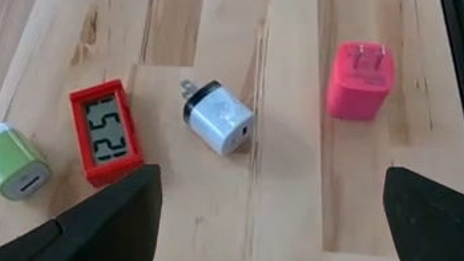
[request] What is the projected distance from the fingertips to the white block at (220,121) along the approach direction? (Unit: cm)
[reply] 14.0 cm
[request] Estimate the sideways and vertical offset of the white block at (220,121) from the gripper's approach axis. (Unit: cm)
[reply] left 1.9 cm, down 3.2 cm
